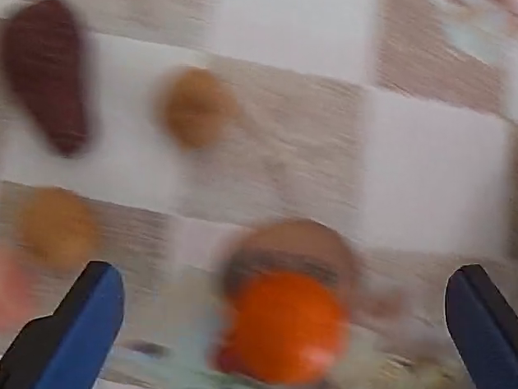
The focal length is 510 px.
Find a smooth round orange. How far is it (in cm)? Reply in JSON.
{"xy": [287, 333], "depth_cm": 14.1}
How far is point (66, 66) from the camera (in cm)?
15.3
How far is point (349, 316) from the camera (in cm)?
17.5
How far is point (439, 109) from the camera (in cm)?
20.4
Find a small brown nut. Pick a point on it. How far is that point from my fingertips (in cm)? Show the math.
Where the fingertips would meet: at (278, 262), depth ≈ 13.1 cm
Small brown nut: at (196, 110), depth ≈ 16.1 cm
Ahead = object depth − fingertip depth = 16.1 − 13.1 = 3.0 cm
Right of the fingertips ≈ -2.7 cm
Down from the fingertips ≈ -4.1 cm
Total distance = √(ahead² + right² + down²) = √(3.0² + (-2.7)² + (-4.1)²) = 5.8 cm
